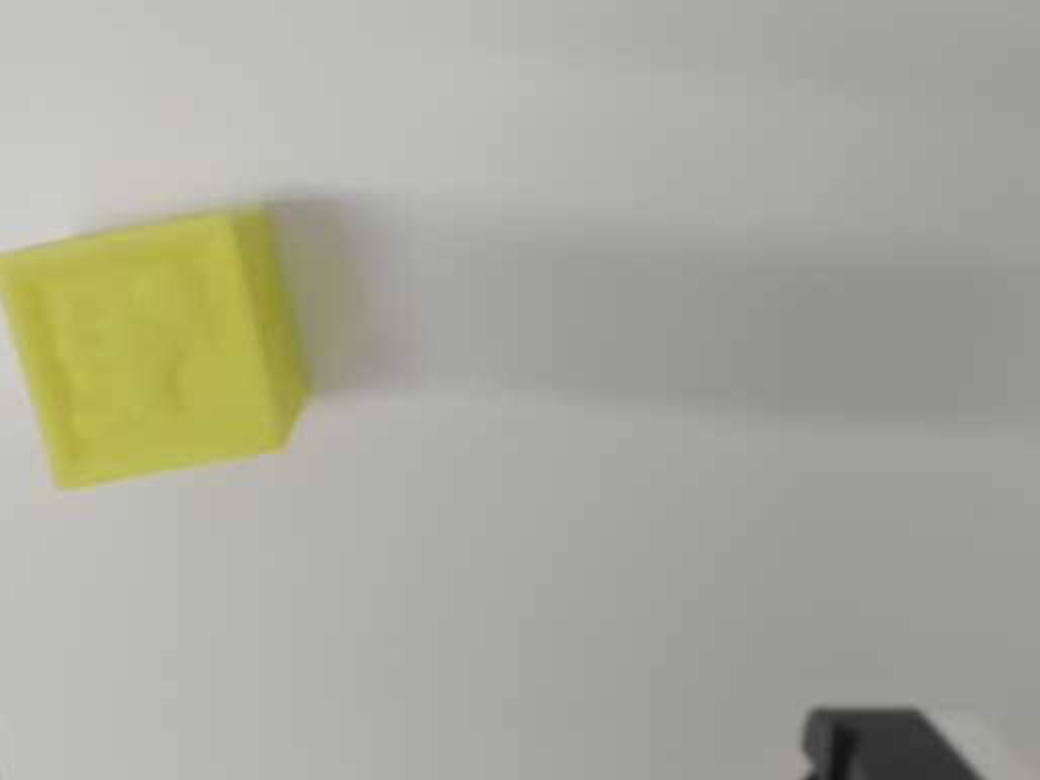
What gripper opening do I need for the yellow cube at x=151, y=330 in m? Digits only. 0.065
